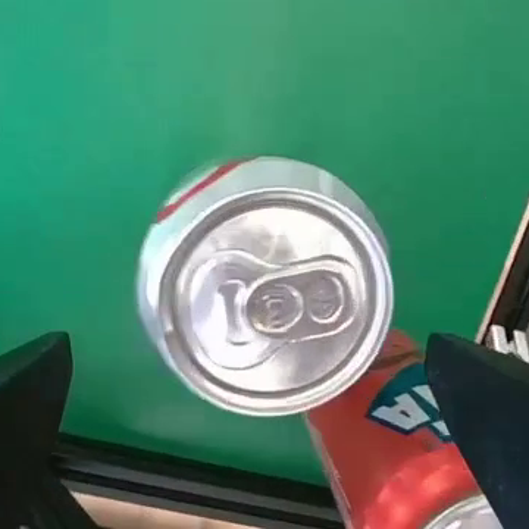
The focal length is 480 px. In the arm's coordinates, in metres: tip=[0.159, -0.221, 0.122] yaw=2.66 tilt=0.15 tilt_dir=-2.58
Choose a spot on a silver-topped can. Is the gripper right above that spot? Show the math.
Silver-topped can: pixel (266, 303)
Spot straight below the gripper: (251, 351)
Error right in the image ≈ 0.004 m
Error up in the image ≈ 0.012 m
Image right, in the arm's axes = (cos(yaw), sin(yaw)) = (cos(2.66), sin(2.66)) = (-0.886, 0.463)
Image up, in the arm's axes = (-sin(yaw), cos(yaw)) = (-0.463, -0.886)
Move = error right × image right + error up × image up = 0.004 × (-0.886, 0.463) + 0.012 × (-0.463, -0.886) = (-0.009, -0.009) m
Goal = tip + move = (0.159, -0.221) + (-0.009, -0.009) = (0.150, -0.230) m
Length of the move = √((-0.009)² + (-0.009)²) = 0.013 m
Lined up (within 0.02 m)? 0.013 < 0.02, so yes
